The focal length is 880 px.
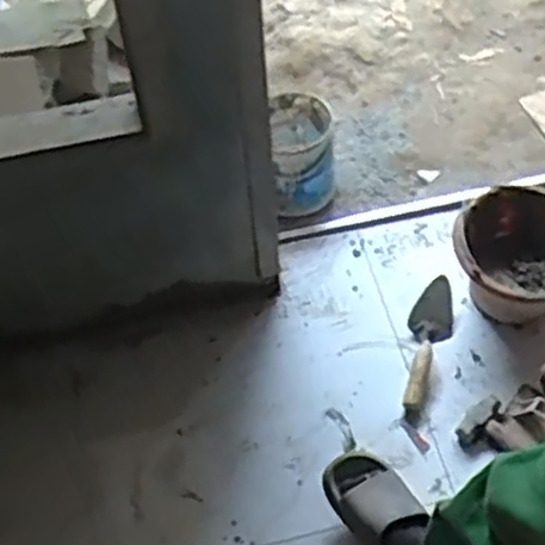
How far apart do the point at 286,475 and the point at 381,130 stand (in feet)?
3.253

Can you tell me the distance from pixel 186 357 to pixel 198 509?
316mm

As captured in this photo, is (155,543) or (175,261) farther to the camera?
(175,261)

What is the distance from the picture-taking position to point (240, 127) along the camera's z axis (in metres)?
1.523

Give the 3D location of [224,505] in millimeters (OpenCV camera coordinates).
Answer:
(-82, 399, 1489)

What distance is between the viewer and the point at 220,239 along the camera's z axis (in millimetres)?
1628

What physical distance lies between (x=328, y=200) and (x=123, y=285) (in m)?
0.566

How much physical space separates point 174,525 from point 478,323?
2.281 ft

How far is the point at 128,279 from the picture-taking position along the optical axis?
1591 millimetres

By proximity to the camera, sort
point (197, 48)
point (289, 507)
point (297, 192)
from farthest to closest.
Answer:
point (297, 192)
point (289, 507)
point (197, 48)

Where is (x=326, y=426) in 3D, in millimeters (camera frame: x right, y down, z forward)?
(97, 278, 1569)

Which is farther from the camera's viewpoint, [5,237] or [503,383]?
[503,383]

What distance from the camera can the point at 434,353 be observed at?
165.4cm

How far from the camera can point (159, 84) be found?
1340 millimetres

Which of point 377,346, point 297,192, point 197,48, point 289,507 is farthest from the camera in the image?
point 297,192

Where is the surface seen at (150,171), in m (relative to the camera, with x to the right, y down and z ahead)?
(-0.197, -0.164, 1.436)

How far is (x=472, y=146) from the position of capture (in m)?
2.138

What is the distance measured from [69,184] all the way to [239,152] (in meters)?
0.322

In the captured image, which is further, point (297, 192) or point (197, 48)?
point (297, 192)

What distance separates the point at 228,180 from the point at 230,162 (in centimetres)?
3.6

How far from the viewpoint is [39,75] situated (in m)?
2.022

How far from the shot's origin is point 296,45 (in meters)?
2.384

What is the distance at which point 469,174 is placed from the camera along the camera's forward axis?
6.674 feet
